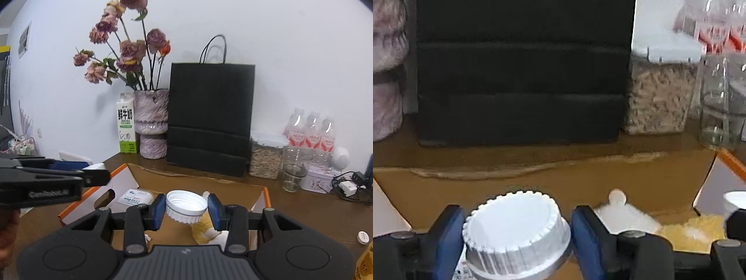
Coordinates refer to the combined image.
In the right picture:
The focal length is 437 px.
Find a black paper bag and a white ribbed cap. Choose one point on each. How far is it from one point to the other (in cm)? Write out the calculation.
Black paper bag: pixel (524, 10), depth ≈ 48.7 cm
White ribbed cap: pixel (509, 232), depth ≈ 13.7 cm
Difference in the image plane ≈ 15.1 cm
Depth difference = 48.7 − 13.7 = 35.0 cm
Distance = √(difference in the image plane² + depth difference²) = √(15.1² + 35.0²) = 38.1 cm
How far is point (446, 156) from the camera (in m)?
0.512
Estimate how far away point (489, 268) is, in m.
0.133
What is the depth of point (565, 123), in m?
0.541
